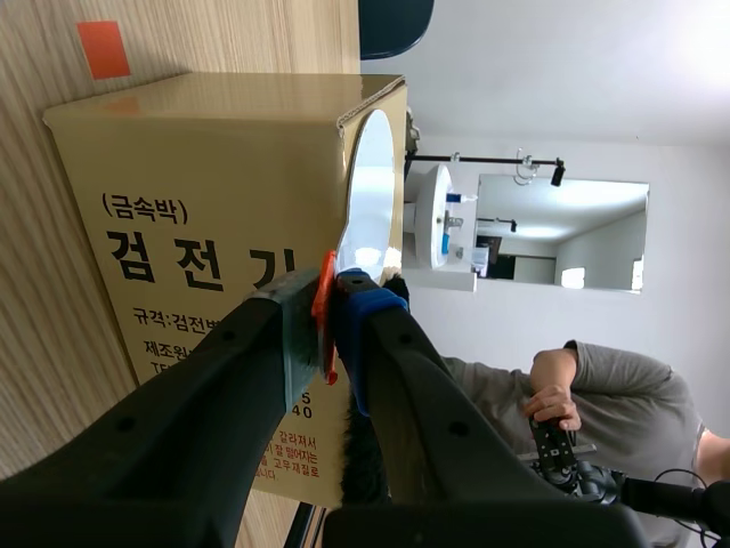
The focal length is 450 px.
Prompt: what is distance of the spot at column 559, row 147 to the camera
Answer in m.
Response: 2.330 m.

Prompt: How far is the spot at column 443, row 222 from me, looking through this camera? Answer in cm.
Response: 235.3 cm.

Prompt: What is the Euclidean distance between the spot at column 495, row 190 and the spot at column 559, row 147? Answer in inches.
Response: 16.3 in.

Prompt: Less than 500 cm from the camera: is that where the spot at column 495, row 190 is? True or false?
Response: True.

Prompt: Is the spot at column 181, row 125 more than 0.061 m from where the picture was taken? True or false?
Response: True.

